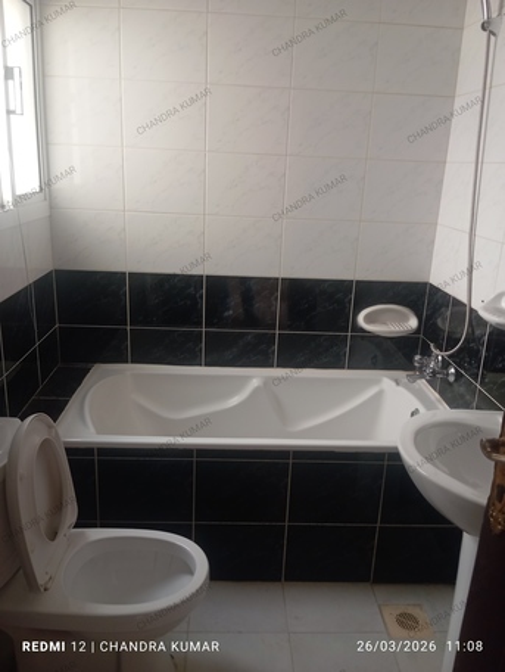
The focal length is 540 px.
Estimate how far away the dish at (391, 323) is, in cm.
237.6
